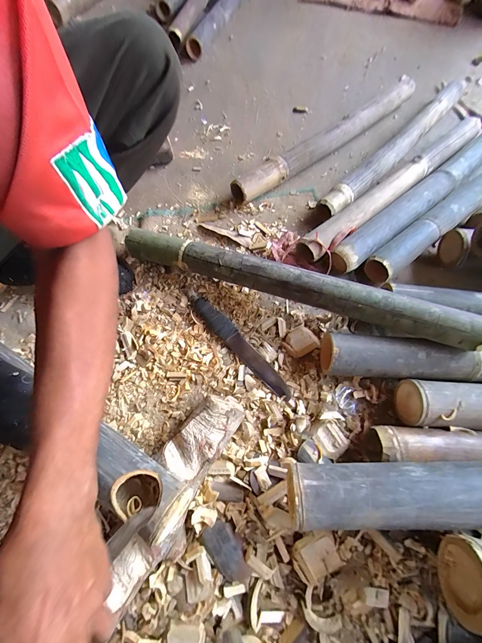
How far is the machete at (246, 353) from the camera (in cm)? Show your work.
Endpoints: (190, 296), (291, 396)
Real size ≈ 27.0 cm
Apparent size = sqrt((291 - 190)^2 + (396 - 296)^2) = 142 px
Focal length ≈ 270 px
Depth = focal length * real size / apparent size = 270 * 27.0 / 142 = 51.3 cm
